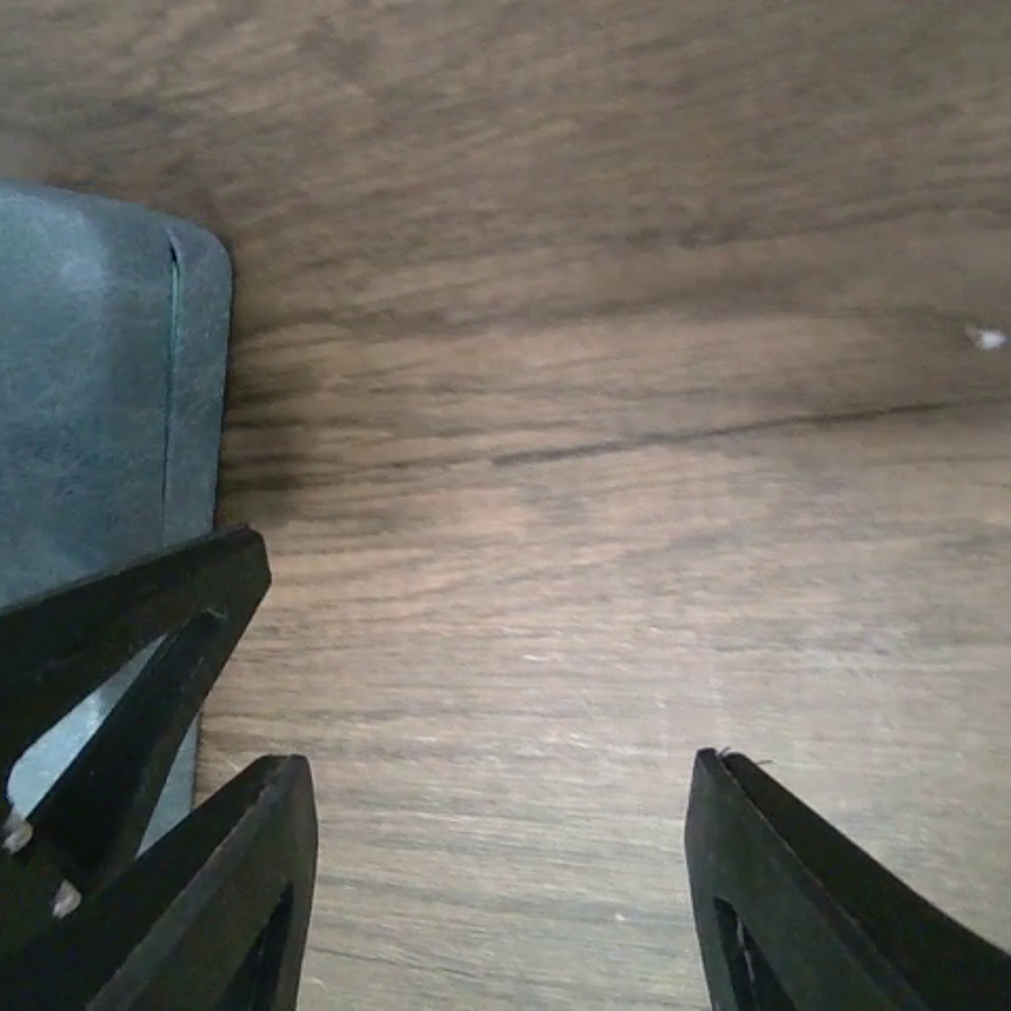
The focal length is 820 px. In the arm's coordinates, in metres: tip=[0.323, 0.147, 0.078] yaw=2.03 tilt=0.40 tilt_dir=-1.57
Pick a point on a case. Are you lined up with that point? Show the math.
Case: at (30, 359)
Spot straight below the gripper: (625, 604)
Gap right in the picture ≈ -0.101 m
Gap up in the picture ≈ 0.046 m
Picture right, in the arm's axes = (cos(yaw), sin(yaw)) = (cos(2.03), sin(2.03)) = (-0.443, 0.896)
Picture up, in the arm's axes = (-sin(yaw), cos(yaw)) = (-0.896, -0.443)
Move = gap right · picture right + gap up · picture up = -0.101 · (-0.443, 0.896) + 0.046 · (-0.896, -0.443) = (0.004, -0.111) m
Goal = tip + move = (0.323, 0.147) + (0.004, -0.111) = (0.327, 0.036) m
Distance to move = √(0.004² + (-0.111)²) = 0.111 m
Lined up (within 0.02 m)? 0.111 ≥ 0.02, so no
